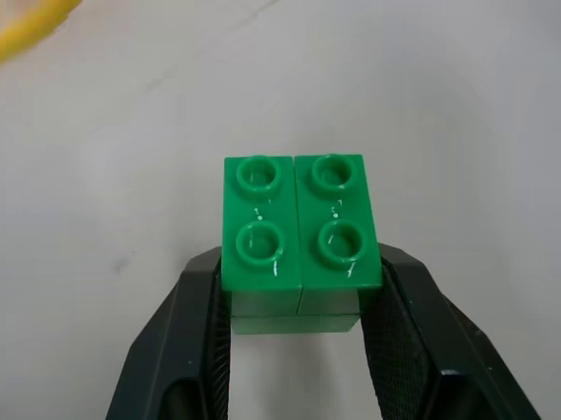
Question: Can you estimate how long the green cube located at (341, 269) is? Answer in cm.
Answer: 3.7

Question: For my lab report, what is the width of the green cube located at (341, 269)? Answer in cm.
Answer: 1.6

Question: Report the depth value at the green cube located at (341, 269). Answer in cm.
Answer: 7.7

